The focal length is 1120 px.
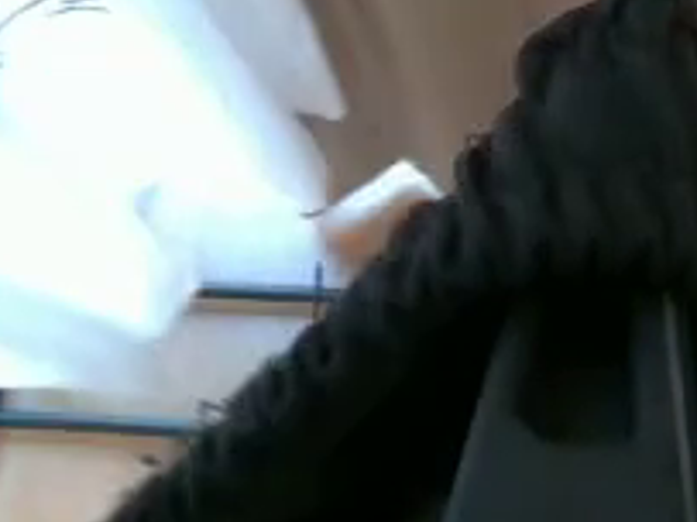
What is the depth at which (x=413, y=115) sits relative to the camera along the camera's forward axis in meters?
1.127

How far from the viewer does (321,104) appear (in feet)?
3.339

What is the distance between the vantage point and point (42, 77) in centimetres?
83.8

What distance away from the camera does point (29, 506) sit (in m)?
1.388

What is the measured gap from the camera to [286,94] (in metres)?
0.929

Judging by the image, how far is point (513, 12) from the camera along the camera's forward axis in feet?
3.343

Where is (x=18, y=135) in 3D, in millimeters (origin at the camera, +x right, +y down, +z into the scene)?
(-213, -86, 799)

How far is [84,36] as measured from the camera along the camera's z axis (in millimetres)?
813

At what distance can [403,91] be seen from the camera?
1.073 m

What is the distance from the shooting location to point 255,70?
85.9 cm

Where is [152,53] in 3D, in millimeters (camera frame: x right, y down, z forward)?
(-134, -148, 820)
